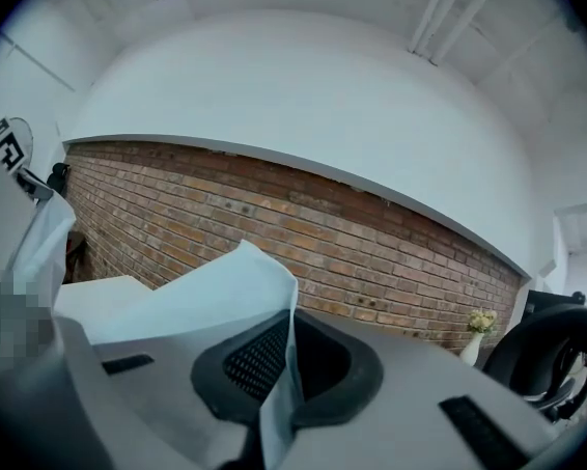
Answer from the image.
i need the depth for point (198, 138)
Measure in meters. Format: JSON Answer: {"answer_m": 0.537}
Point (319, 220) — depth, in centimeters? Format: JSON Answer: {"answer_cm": 64.9}
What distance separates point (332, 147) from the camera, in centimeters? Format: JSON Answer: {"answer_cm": 52.3}
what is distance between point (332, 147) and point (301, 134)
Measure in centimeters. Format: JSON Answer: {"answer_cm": 12.8}
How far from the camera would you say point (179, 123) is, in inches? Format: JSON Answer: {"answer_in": 21.0}
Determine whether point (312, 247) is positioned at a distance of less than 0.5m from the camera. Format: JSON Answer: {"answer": false}
